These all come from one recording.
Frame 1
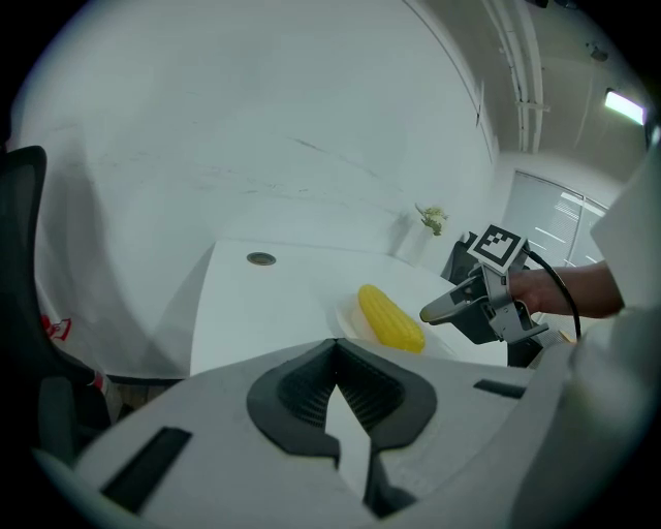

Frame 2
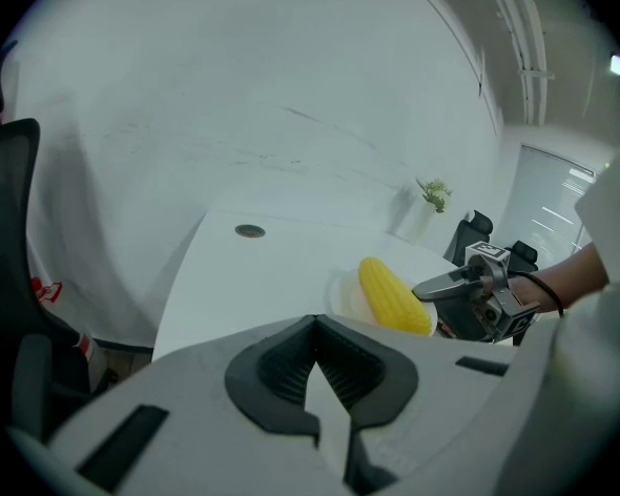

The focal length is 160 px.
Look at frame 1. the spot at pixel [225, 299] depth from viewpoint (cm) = 21.2
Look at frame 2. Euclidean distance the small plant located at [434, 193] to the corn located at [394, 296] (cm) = 64.9
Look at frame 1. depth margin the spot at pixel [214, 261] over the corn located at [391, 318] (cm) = 9.3
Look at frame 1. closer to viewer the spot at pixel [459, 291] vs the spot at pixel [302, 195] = spot at pixel [459, 291]
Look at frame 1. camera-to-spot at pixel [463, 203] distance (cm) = 107.9
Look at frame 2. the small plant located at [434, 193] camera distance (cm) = 55.6
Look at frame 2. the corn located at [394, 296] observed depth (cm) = 17.2
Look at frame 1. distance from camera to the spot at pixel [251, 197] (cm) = 38.4
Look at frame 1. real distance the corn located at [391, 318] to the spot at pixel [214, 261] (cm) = 35.5
